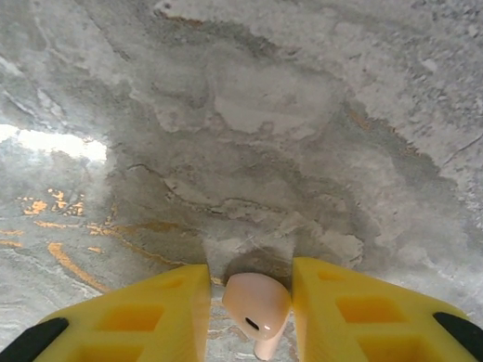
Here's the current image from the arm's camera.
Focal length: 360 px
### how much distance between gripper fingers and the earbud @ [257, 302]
0.9 centimetres

